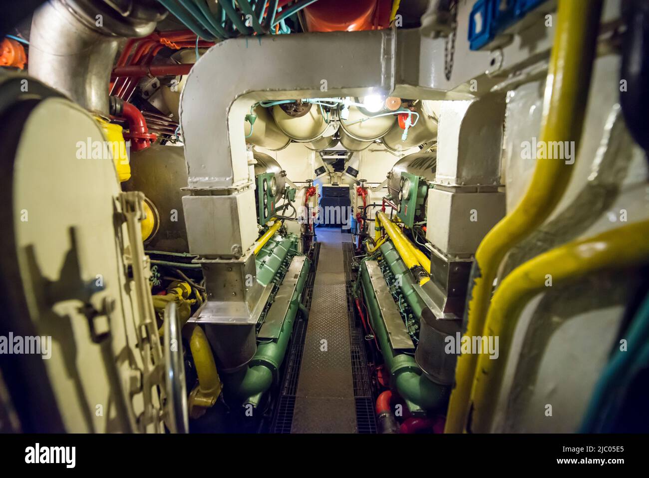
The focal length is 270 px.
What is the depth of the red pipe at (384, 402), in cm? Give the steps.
Opposite edges: (384, 390), (382, 413)
Real size ≈ 27.9 cm
Size in pixels = sqrt((384 - 382)^2 + (413 - 390)^2) = 23 px
Depth = focal length * real size / size in pixels = 270 * 27.9 / 23 = 327.5 cm
